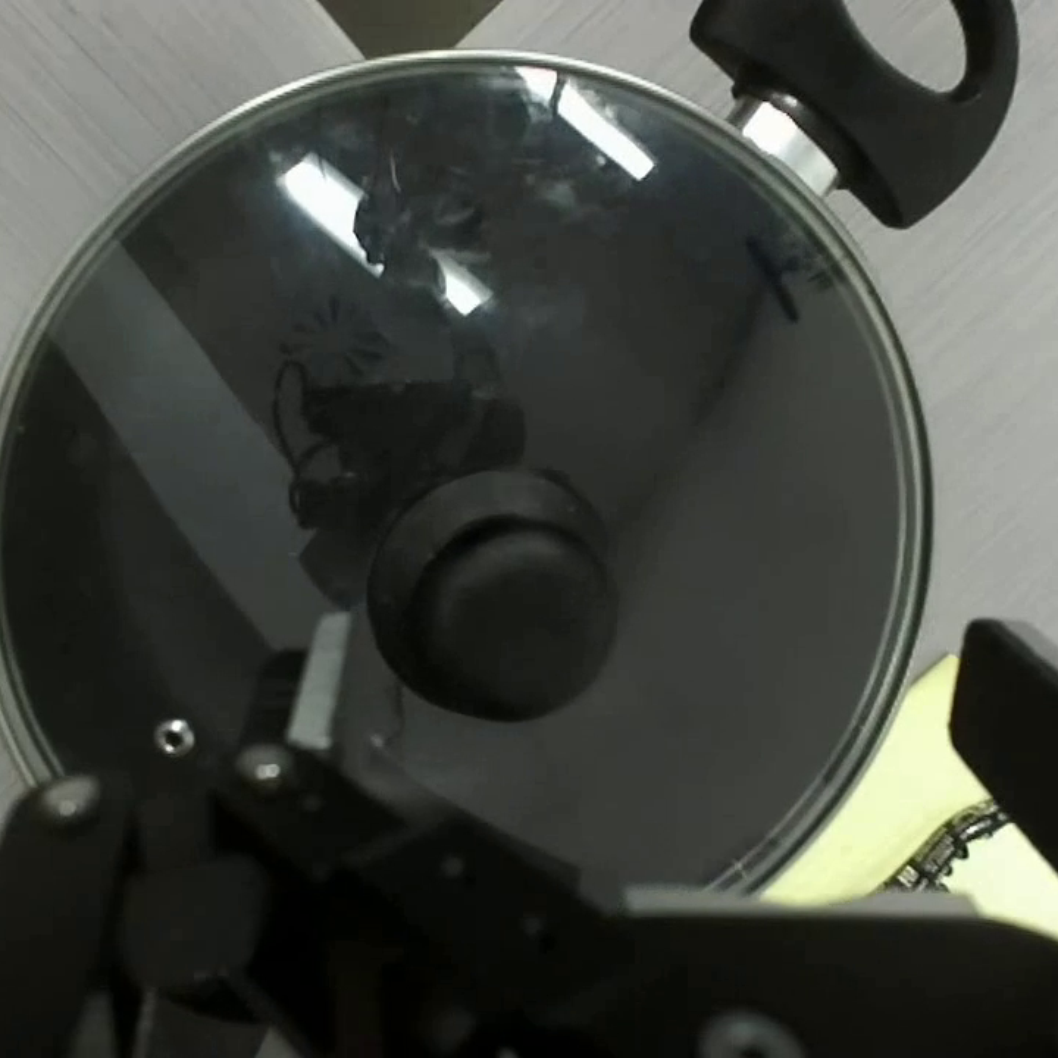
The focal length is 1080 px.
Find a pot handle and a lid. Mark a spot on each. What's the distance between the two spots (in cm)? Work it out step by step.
Pot handle: pixel (905, 137), depth ~ 26.8 cm
Lid: pixel (469, 281), depth ~ 25.6 cm
Gap across the image ~ 11.5 cm
Depth gap = 26.8 - 25.6 = 1.2 cm
Total distance = sqrt(gap across the image**2 + depth gap**2) = sqrt(11.5**2 + 1.2**2) = 11.6 cm
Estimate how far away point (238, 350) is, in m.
0.260
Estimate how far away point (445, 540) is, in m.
0.222
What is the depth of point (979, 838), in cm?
42.4
